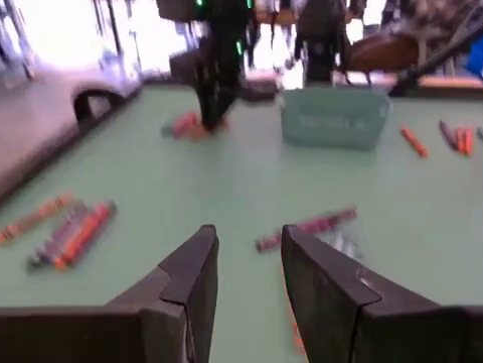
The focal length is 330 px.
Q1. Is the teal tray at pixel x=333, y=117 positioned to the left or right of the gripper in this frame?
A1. right

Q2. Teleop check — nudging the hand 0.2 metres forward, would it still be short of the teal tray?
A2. yes

